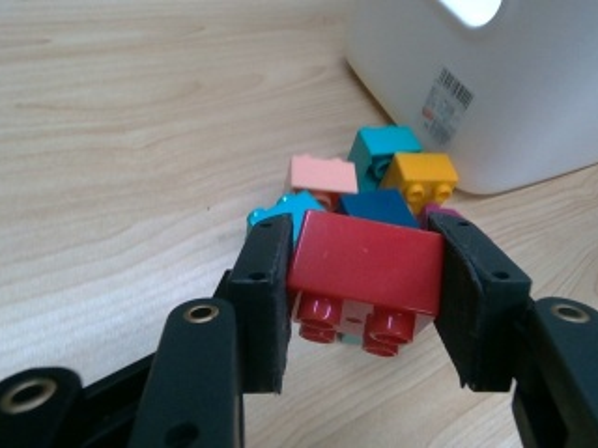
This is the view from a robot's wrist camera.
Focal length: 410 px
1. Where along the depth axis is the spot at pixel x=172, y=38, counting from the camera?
0.284 m
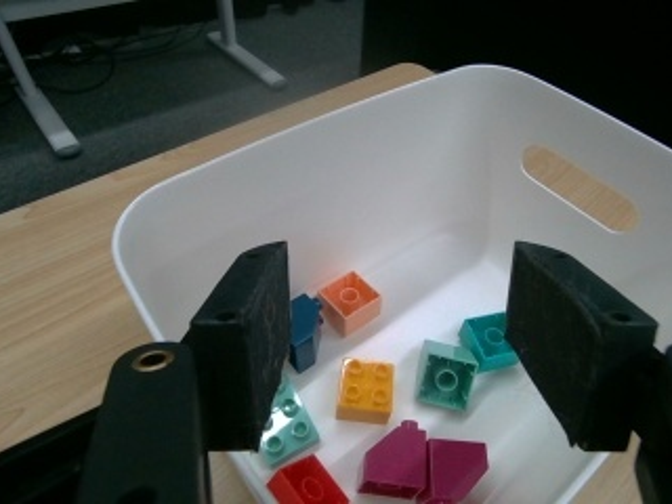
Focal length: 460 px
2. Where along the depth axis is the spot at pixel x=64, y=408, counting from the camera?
0.276 m
